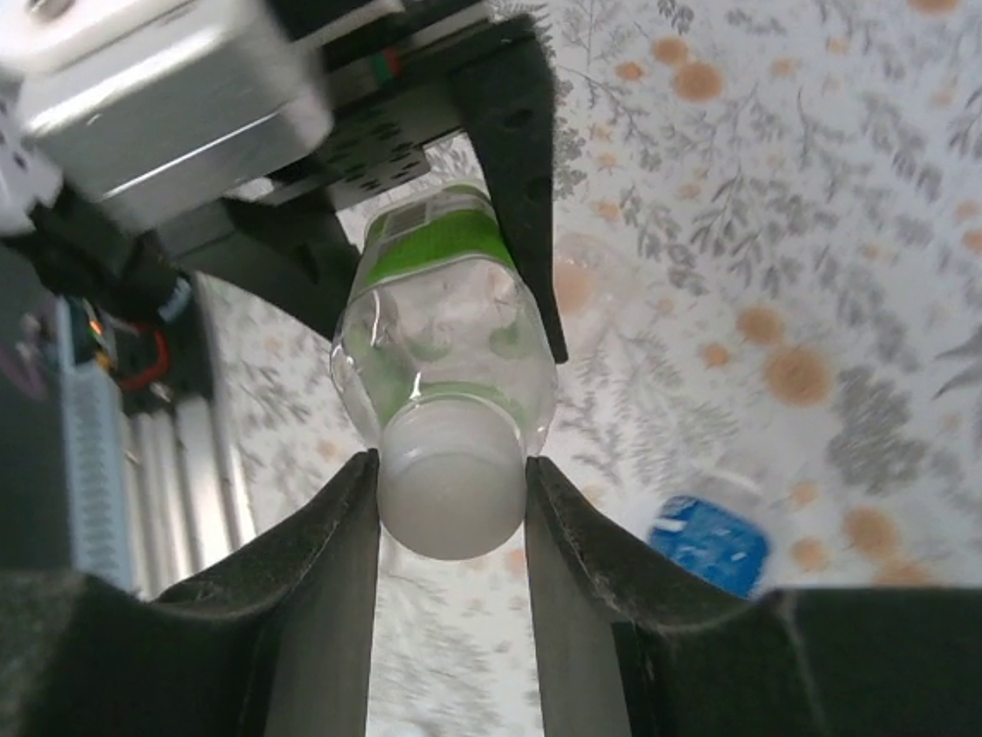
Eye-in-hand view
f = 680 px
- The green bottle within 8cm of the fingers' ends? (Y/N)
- Y.
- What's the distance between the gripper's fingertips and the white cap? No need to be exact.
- 1cm.
